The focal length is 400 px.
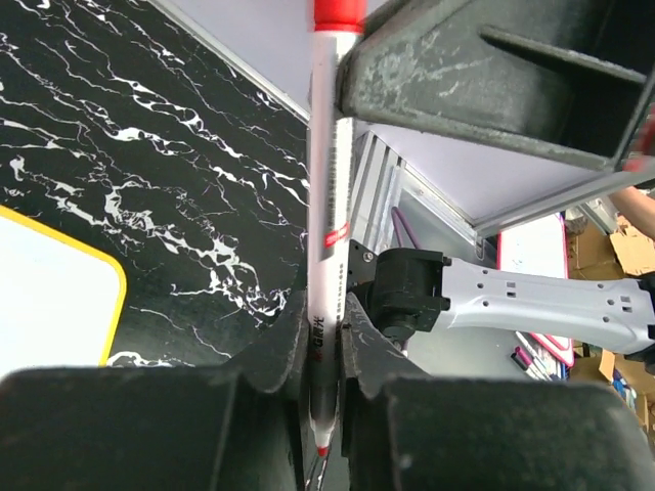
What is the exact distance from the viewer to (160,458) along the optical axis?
3.1 cm

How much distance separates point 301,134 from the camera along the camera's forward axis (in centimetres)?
56.4

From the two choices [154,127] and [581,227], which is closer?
[154,127]

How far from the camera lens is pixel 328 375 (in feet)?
0.379

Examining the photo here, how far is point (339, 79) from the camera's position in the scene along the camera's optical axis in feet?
0.279

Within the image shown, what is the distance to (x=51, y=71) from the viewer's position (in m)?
0.382

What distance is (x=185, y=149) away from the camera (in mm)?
445

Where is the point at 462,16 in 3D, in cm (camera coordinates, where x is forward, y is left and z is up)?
(8.4, -2.8, 4.9)

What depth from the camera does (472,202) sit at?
2.419ft

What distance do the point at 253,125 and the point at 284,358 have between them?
1.554ft

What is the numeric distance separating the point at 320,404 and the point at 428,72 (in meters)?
0.094

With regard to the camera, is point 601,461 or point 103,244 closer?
point 601,461

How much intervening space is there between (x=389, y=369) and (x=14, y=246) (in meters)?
0.275

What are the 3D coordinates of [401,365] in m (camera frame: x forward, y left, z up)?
(0.088, -0.016, -0.026)

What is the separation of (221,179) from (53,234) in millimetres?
209

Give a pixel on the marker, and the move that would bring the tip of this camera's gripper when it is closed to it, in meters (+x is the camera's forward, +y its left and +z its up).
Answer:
(330,205), offset (-0.053, -0.002, 0.030)

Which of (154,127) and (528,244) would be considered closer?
(154,127)

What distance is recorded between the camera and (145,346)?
35.9 cm
